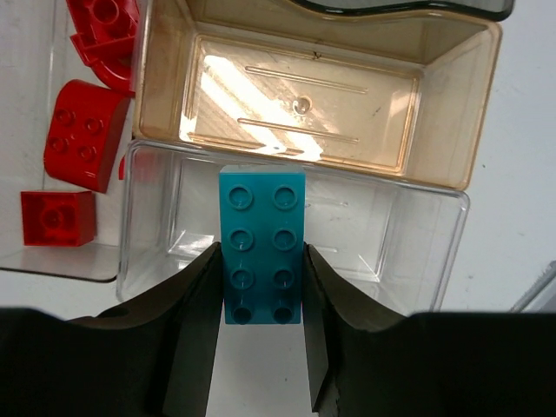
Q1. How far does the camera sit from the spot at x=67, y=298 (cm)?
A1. 22.5 centimeters

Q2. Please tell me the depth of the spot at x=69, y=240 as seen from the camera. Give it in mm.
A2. 198 millimeters

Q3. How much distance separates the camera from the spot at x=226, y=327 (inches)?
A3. 9.3 inches

